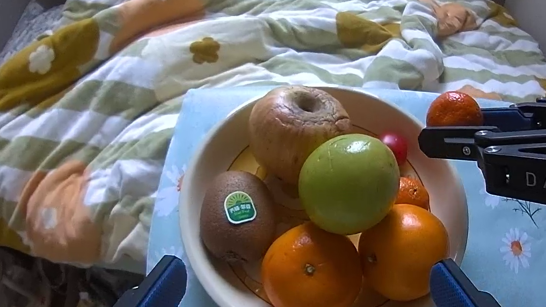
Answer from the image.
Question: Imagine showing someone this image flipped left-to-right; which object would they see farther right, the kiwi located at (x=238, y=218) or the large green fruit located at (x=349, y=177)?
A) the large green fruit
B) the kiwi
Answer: B

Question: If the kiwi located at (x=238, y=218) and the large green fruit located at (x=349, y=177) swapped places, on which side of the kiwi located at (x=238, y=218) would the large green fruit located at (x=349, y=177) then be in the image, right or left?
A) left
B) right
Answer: A

